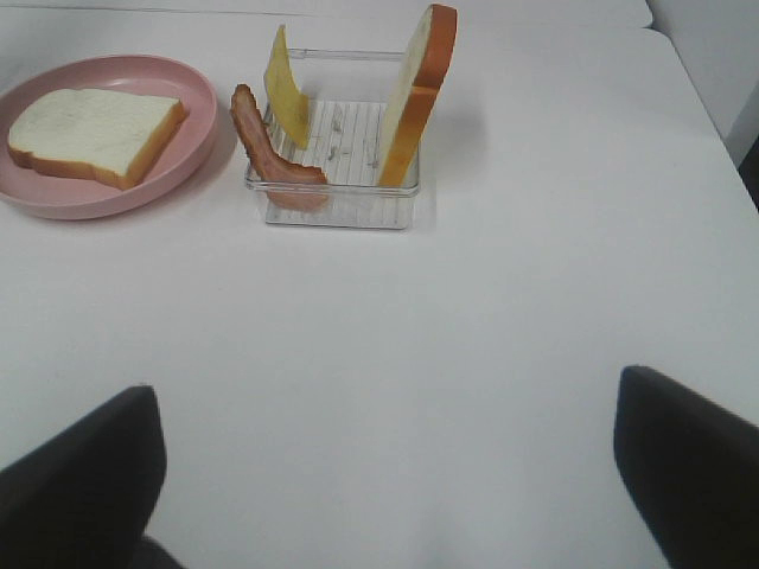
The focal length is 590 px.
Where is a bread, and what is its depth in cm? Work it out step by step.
Pixel: (101, 135)
Edge pixels: (10, 127), (164, 145)
Size in the image = √((164 − 10)² + (145 − 127)²) = 155 px
True size ≈ 13.1 cm
Depth = focal length × true size / size in the image = 590 × 13.1 / 155 = 49.9 cm
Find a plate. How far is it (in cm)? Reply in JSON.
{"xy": [45, 196], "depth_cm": 49.4}
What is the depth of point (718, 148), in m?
0.55
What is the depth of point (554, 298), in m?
0.43
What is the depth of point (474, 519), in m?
0.34
